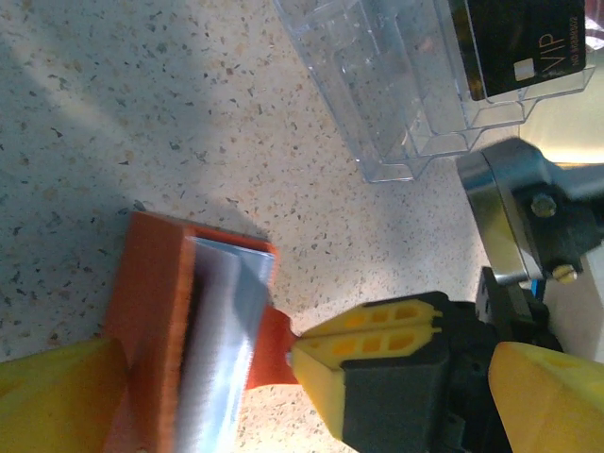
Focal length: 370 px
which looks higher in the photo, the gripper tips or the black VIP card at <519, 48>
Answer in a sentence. The black VIP card at <519, 48> is higher in the photo.
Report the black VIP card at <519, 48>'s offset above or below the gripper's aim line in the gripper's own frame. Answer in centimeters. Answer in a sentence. The TCP, moving up or down in the tool frame to center on the black VIP card at <519, 48>, needs to go 6.9 centimeters up.
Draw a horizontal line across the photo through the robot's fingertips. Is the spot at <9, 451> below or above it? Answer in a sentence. The spot at <9, 451> appears below the robot's fingertips in the photo.
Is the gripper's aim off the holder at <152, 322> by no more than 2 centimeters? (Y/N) N
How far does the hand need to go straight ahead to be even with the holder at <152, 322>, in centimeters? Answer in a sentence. To be level with the holder at <152, 322>, the gripper must still advance 0.6 centimeters.
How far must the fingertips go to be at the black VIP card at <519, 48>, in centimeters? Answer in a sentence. The distance separating the black VIP card at <519, 48> from the fingertips is 19.1 centimeters.
